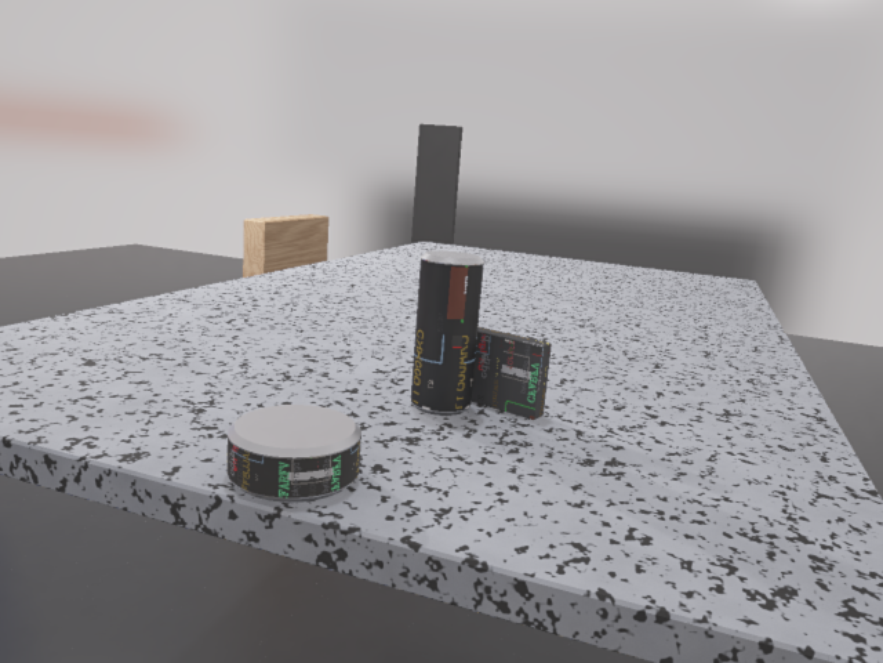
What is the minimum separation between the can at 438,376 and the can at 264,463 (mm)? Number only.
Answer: 114
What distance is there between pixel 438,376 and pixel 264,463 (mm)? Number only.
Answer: 199
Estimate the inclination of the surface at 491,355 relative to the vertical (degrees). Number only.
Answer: 0
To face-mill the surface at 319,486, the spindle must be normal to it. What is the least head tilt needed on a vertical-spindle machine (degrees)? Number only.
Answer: 90
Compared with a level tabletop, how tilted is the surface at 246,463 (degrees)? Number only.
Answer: 90
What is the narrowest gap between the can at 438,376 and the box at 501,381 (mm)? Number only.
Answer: 6
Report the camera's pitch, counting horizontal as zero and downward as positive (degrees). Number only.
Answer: 13
